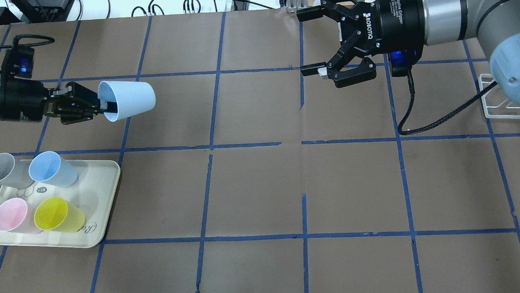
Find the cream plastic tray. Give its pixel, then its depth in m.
(93, 190), 0.861 m
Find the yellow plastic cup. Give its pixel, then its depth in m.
(55, 213), 0.804 m
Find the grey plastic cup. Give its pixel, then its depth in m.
(5, 170), 0.841 m
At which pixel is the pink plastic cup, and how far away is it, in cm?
(10, 214), 79.0 cm
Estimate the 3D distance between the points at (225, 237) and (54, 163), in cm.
47.5
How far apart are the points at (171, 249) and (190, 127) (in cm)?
32.1
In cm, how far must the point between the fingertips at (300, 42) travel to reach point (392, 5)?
13.8
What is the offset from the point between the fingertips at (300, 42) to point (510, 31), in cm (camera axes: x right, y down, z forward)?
22.1, 3.3, -14.5
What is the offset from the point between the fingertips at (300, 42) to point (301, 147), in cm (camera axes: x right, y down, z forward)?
0.7, 15.4, 37.3
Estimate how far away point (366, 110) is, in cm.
91.1
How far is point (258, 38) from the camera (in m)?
1.04
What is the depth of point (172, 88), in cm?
98.3
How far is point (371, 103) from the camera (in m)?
0.92
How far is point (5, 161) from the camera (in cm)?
84.5
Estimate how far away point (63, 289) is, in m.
0.77
